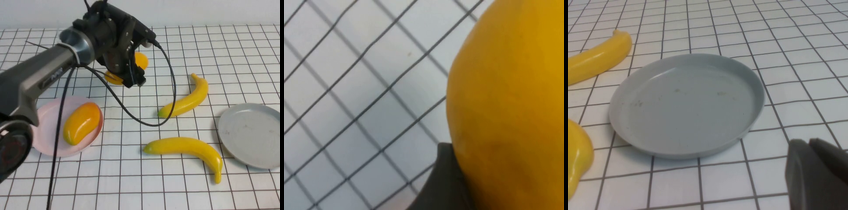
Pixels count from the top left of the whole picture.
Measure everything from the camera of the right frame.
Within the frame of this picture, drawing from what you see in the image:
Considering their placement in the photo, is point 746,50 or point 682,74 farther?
point 746,50

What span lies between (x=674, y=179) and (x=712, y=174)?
38 mm

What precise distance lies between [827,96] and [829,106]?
0.020m

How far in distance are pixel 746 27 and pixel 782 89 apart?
181 mm

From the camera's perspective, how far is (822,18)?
48.3 cm

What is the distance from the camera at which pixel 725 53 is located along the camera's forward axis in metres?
0.417

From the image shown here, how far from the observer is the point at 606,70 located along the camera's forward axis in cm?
40.4

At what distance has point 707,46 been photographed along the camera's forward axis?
440mm

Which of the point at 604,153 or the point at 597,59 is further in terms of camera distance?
the point at 597,59

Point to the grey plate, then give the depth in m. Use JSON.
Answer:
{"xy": [685, 102], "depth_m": 0.334}

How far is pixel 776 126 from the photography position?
11.68 inches

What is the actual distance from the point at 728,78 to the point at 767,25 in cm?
17.9

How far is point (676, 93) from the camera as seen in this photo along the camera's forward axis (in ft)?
1.146

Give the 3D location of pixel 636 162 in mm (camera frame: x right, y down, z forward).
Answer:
(-70, 56, 274)

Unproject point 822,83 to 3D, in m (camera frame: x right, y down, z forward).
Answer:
(0.154, -0.032, 0.348)

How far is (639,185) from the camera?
0.829 ft

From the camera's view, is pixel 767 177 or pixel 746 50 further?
pixel 746 50

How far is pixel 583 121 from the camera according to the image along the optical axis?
325mm
